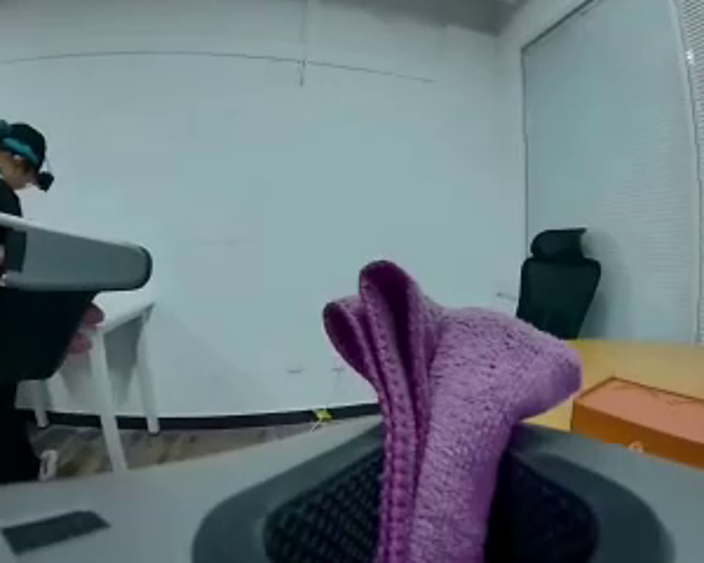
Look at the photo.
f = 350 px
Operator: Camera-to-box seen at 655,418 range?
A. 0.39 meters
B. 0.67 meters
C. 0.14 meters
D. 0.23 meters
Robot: A.
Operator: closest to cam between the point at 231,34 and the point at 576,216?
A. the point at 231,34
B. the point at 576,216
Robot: B.
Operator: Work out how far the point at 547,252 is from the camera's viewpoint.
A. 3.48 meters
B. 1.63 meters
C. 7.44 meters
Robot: B.
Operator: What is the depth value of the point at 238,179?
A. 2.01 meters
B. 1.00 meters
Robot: A.
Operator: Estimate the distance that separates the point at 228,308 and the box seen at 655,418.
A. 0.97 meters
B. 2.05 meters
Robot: B.
